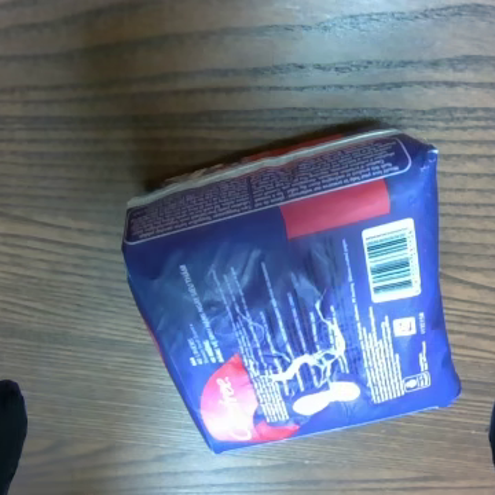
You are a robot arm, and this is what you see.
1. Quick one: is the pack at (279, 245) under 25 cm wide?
Yes.
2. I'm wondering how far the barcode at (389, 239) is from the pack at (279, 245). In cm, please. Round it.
4 cm.
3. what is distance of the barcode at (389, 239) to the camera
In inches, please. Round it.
6 in.
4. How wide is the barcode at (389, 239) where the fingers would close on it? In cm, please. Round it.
2 cm.
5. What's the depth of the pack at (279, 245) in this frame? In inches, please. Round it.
6 in.
